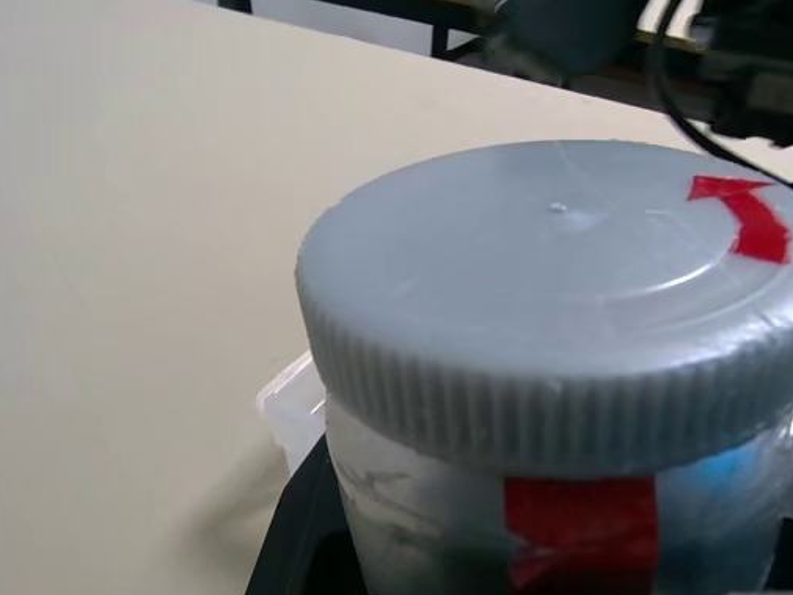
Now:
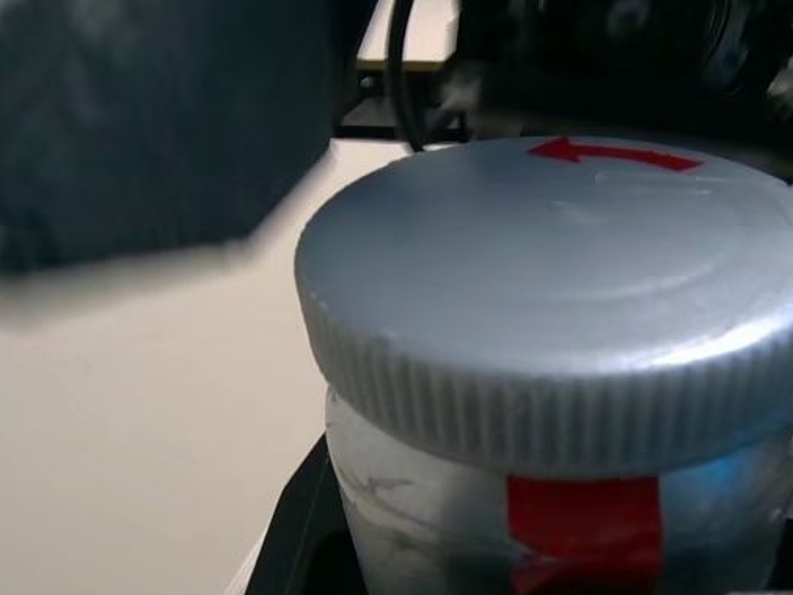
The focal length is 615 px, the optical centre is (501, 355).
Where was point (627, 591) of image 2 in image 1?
on the gripper
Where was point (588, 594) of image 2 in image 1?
on the gripper
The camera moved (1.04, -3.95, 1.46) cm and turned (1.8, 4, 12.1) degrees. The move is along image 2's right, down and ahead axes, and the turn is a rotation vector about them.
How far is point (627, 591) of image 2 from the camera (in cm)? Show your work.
Same point in image 1: it moves with the camera, so can't triangulate
Depth ≈ 6.5 cm
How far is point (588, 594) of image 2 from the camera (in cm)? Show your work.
Same point in image 1: it moves with the camera, so can't triangulate
Depth ≈ 6.5 cm
